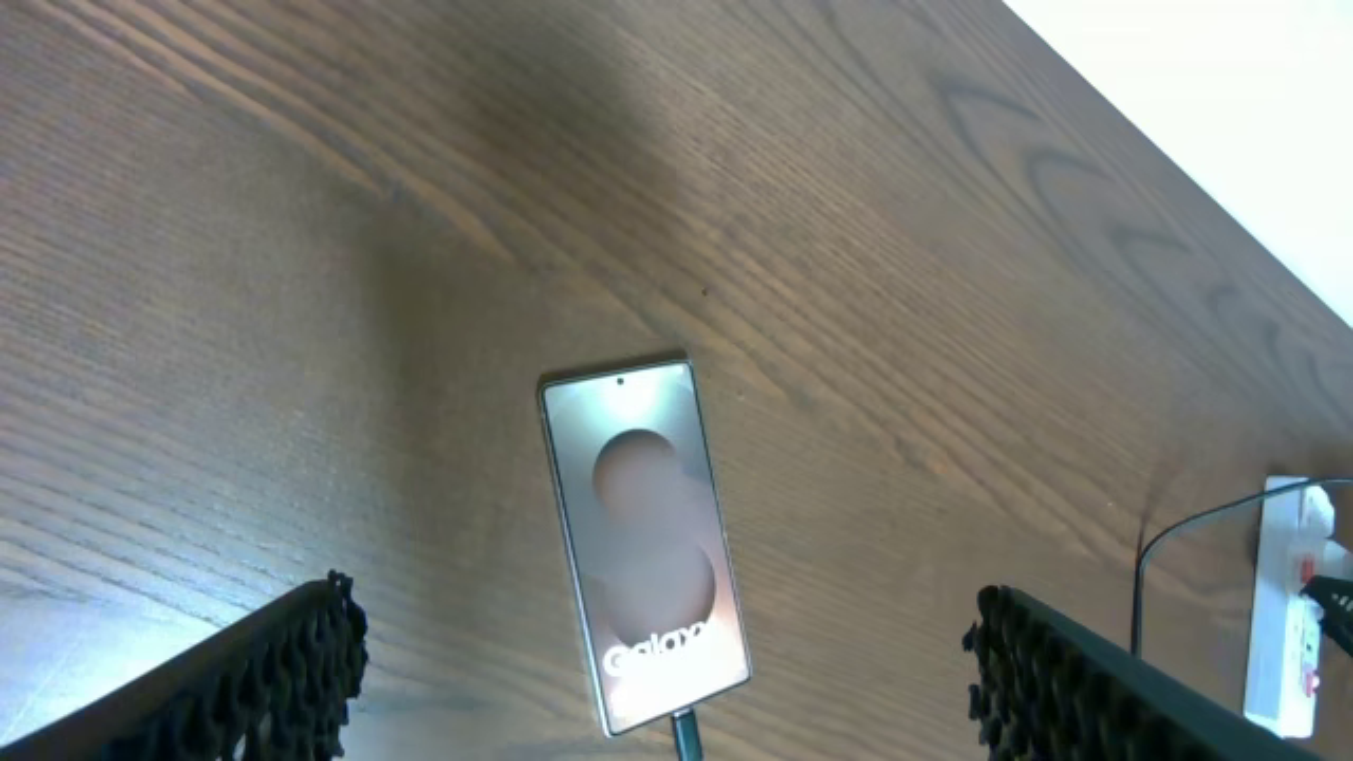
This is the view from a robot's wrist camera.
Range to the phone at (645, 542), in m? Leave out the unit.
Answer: 0.322
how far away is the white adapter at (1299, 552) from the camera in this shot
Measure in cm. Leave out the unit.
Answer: 55.7
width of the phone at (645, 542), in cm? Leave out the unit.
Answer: 7.7
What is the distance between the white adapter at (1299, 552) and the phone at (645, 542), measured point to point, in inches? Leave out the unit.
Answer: 22.7
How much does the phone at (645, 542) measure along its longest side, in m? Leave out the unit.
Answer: 0.160
